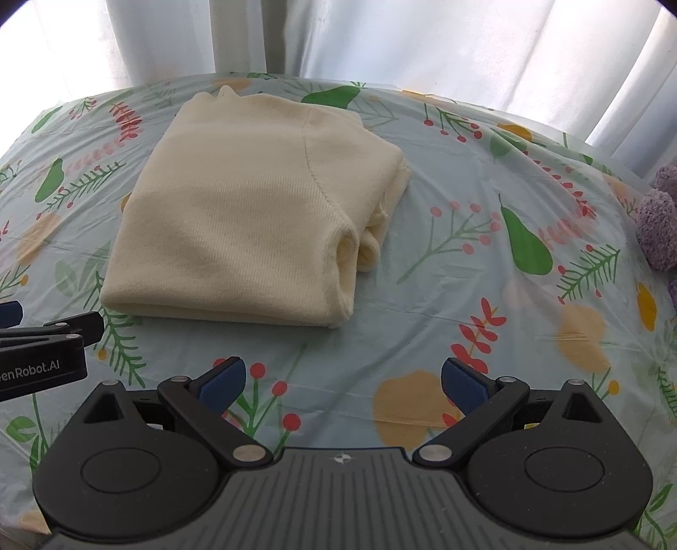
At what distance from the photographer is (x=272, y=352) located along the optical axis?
0.218 m

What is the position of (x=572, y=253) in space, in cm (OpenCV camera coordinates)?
(25.2, -3.8, 28.0)

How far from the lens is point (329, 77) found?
437 mm

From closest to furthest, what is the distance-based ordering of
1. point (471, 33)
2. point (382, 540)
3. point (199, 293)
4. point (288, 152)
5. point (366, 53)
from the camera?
point (382, 540)
point (199, 293)
point (288, 152)
point (471, 33)
point (366, 53)

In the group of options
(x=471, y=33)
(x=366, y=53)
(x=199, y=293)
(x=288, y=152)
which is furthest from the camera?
(x=366, y=53)

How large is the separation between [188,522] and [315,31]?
0.535m

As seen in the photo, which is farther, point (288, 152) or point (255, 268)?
point (288, 152)

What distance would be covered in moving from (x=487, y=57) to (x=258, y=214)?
444mm

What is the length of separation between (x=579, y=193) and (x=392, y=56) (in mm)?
343

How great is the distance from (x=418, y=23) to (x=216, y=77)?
32.1 centimetres

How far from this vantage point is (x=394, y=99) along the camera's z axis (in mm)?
372

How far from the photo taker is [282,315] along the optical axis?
202 millimetres

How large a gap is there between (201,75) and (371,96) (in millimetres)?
286

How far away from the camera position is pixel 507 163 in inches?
13.20

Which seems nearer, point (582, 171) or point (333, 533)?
point (333, 533)

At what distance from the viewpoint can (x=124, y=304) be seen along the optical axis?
20.1 cm

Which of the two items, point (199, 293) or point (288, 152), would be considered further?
point (288, 152)

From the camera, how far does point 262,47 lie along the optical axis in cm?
38.4

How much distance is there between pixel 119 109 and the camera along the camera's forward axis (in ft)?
1.136

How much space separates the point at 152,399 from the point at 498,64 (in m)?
0.571

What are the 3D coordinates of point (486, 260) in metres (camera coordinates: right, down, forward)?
(0.130, -0.025, 0.266)

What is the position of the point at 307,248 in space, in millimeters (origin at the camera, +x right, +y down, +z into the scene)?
(-24, -26, 207)

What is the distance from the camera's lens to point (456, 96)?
446mm
